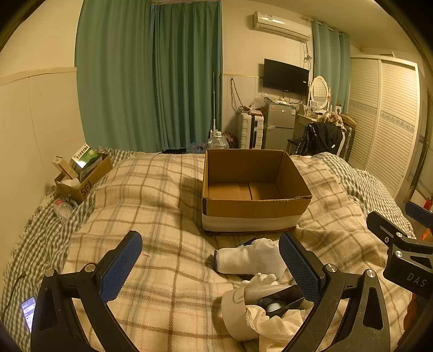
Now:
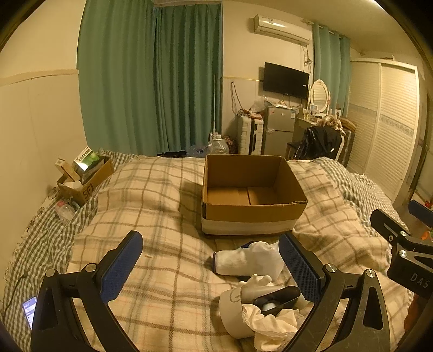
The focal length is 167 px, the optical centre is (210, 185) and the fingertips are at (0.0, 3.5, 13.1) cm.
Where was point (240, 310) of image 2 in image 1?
[244, 312]
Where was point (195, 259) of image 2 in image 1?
[195, 257]
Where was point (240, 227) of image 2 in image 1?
[242, 223]
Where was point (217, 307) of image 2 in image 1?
[219, 308]
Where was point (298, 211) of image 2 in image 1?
[302, 206]
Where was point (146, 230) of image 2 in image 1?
[144, 227]
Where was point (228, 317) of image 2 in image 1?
[230, 319]
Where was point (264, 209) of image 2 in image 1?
[267, 204]
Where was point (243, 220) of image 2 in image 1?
[245, 216]
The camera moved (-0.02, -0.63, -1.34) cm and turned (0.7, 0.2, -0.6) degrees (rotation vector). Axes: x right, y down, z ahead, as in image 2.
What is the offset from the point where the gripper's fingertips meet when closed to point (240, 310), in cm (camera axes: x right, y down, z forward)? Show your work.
Same point in image 1: (244, 312)
Lens distortion: too large to triangulate
Estimated depth ≈ 14.9 cm
Right of the camera ≈ 3.4 cm
Down from the camera ≈ 14.4 cm
From the fingertips = (right, down, depth) − fingertips = (3.4, 14.4, 14.9) − (0.0, 3.5, 13.1) = (3.4, 10.9, 1.8) cm
Would the fingertips close on that exact spot? no
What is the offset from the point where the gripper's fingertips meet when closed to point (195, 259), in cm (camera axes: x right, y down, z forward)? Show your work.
Same point in image 1: (195, 257)
Lens distortion: small
Corrected for the turn = (195, 257) rotated by (-0.7, -0.2, 0.6) degrees = (194, 259)
Shift in x = 194 − 195 = -1 px, too small to triangulate
Estimated depth ≈ 27.7 cm
Right of the camera ≈ -2.7 cm
Down from the camera ≈ 13.2 cm
From the fingertips = (right, down, depth) − fingertips = (-2.7, 13.2, 27.7) − (0.0, 3.5, 13.1) = (-2.7, 9.7, 14.6) cm
Would the fingertips close on that exact spot? no
